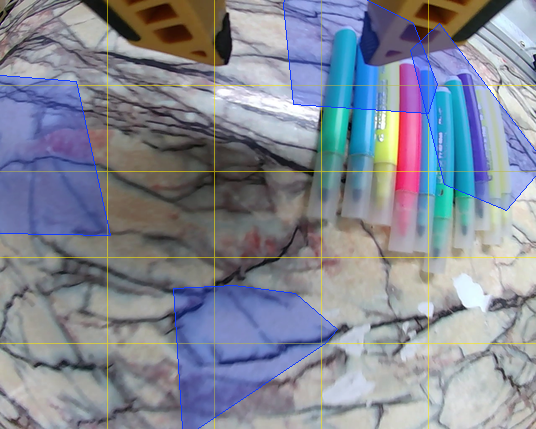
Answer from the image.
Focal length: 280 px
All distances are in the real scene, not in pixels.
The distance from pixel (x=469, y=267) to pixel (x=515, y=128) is 6.2 in.
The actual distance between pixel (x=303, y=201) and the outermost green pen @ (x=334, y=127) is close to 1.8 in.
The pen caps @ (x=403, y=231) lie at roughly 6.0 in from the camera.
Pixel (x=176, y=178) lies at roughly 5.7 in from the camera.
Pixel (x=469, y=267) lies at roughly 6.9 in from the camera.
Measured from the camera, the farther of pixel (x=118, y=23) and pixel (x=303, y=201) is pixel (x=303, y=201).
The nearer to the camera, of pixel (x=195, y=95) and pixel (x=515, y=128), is pixel (x=195, y=95).
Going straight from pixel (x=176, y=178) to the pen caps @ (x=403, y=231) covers 5.1 in.
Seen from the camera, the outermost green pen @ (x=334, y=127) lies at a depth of 6.0 in.
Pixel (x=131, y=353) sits 5.1 in from the camera.
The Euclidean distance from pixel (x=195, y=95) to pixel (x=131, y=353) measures 6.3 in.
